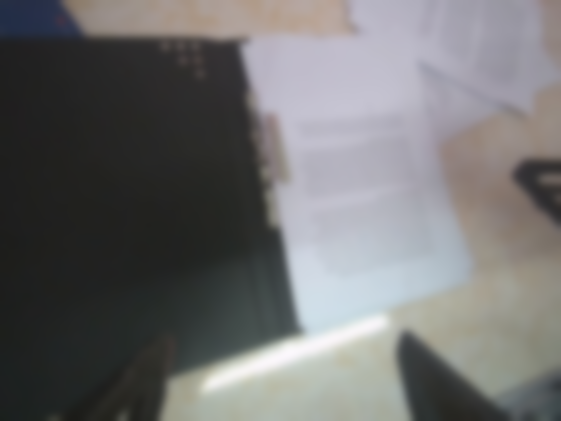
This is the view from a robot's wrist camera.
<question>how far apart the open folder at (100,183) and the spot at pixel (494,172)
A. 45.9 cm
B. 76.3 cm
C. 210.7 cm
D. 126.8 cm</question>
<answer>A</answer>
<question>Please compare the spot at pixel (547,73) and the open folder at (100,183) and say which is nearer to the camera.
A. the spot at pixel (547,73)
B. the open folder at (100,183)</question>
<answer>B</answer>
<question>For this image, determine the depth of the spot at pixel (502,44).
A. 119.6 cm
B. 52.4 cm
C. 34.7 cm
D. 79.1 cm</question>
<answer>C</answer>
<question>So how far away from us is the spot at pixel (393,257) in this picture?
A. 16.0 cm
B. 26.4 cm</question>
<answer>B</answer>
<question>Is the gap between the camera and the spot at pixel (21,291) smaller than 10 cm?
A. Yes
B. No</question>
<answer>B</answer>
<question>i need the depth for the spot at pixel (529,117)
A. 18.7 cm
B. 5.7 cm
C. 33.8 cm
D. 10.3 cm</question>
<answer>C</answer>
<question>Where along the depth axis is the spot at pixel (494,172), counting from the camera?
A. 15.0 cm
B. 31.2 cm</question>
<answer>B</answer>
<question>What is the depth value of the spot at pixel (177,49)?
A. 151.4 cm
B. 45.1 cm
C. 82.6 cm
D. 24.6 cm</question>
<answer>D</answer>
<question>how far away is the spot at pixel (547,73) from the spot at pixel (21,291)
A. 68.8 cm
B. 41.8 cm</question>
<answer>A</answer>
